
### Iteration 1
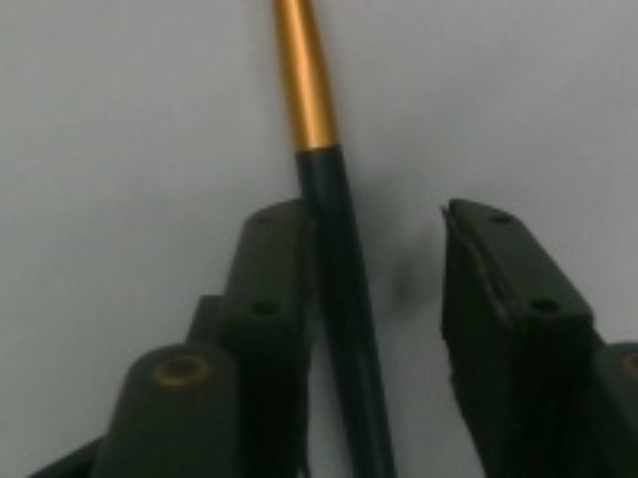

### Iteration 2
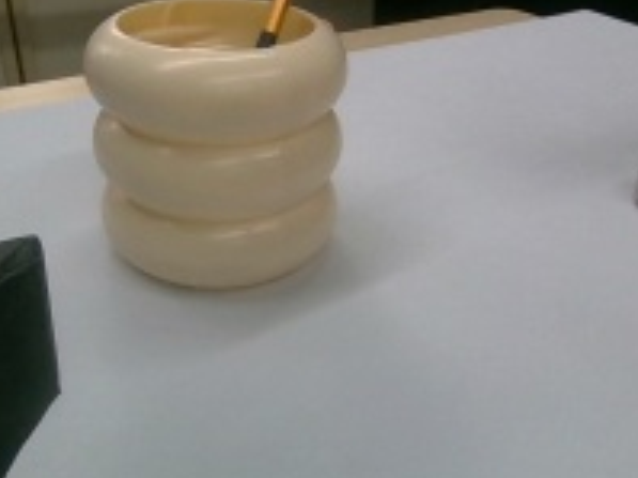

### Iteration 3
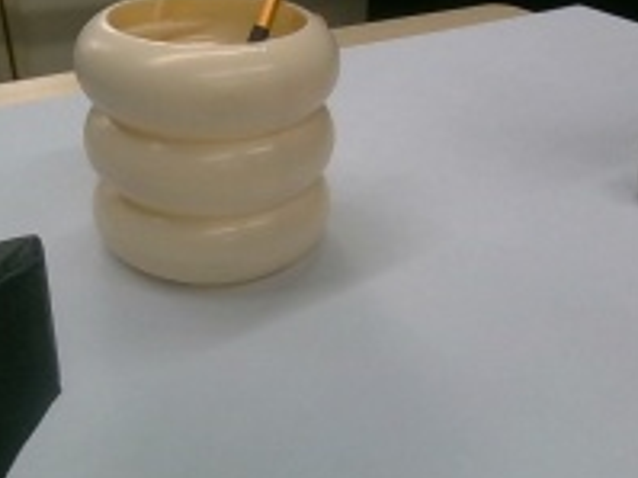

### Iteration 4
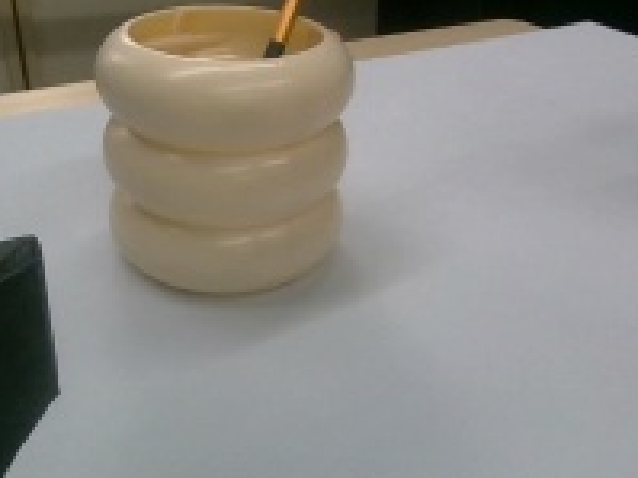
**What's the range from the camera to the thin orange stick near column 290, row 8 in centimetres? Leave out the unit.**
29.1

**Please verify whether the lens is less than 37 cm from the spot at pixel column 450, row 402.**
yep

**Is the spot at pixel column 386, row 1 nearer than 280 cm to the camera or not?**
yep

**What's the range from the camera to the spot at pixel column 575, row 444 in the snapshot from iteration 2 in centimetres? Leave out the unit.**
22.7

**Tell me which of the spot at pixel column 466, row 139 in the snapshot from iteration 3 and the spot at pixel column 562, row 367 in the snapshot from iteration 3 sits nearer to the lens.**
spot at pixel column 562, row 367 in the snapshot from iteration 3

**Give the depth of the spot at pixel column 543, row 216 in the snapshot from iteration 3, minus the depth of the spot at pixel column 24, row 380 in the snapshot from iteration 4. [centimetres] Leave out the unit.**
26.3

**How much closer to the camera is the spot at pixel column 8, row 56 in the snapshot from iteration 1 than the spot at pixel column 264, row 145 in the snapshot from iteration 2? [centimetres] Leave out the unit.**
14.9

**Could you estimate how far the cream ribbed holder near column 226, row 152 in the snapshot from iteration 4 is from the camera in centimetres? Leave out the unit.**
25.4

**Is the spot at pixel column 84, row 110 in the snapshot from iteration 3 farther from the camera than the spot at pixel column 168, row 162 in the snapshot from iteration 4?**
yep

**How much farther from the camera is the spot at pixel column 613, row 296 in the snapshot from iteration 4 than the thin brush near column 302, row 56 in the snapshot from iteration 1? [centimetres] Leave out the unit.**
19.8

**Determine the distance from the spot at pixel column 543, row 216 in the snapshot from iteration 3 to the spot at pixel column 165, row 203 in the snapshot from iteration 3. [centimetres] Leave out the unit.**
18.9

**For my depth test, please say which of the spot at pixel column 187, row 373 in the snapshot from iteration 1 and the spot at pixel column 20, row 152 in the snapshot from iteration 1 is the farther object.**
spot at pixel column 20, row 152 in the snapshot from iteration 1

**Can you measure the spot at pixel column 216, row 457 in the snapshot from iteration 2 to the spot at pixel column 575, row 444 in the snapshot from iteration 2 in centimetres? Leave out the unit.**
11.5

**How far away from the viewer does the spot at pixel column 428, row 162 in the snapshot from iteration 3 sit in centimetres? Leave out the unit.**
38.9

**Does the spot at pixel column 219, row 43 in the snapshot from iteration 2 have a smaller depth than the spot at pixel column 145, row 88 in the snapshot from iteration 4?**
nope

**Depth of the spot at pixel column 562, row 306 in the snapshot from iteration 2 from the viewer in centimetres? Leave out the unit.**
28.8

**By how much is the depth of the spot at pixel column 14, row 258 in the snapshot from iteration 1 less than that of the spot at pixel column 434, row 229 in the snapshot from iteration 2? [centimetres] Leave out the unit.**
22.5

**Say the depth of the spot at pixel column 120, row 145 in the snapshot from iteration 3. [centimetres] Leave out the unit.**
25.5

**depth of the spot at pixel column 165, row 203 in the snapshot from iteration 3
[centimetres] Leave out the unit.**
25.9

